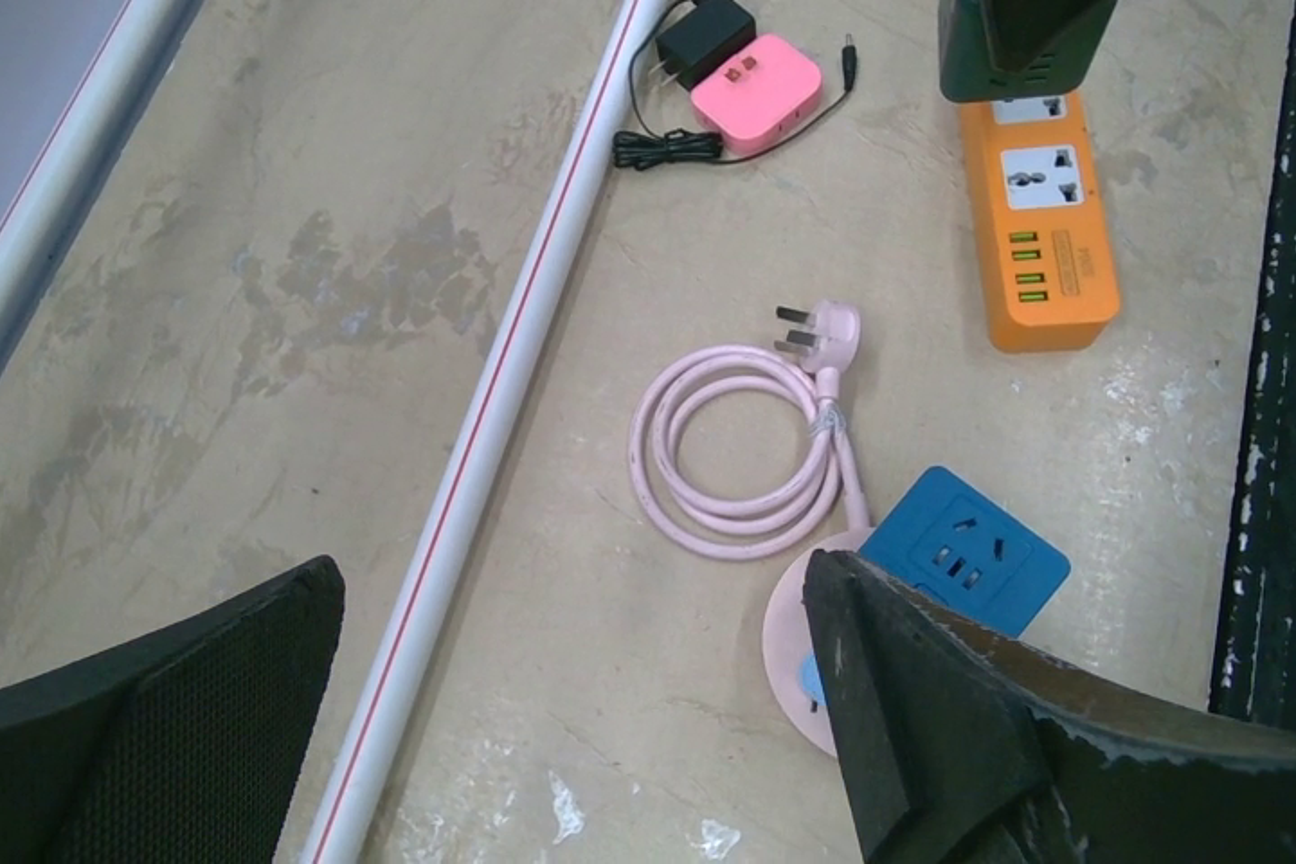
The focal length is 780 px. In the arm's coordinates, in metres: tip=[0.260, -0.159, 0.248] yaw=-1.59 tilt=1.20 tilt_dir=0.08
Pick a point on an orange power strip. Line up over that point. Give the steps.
Orange power strip: pixel (1032, 179)
Going straight down, the gripper lands at: (727, 655)
Error right in the picture ~ 0.161 m
Error up in the picture ~ 0.218 m
Picture right, in the arm's axes = (cos(yaw), sin(yaw)) = (cos(-1.59), sin(-1.59)) = (-0.019, -1.000)
Picture up, in the arm's axes = (-sin(yaw), cos(yaw)) = (1.000, -0.019)
Move = error right * picture right + error up * picture up = 0.161 * (-0.019, -1.000) + 0.218 * (1.000, -0.019) = (0.215, -0.165) m
New position = tip + move = (0.260, -0.159) + (0.215, -0.165) = (0.475, -0.324) m
Distance to move = sqrt(0.215**2 + (-0.165)**2) = 0.271 m
Lined up to begin with (within 0.02 m)? 0.271 >= 0.02, so no
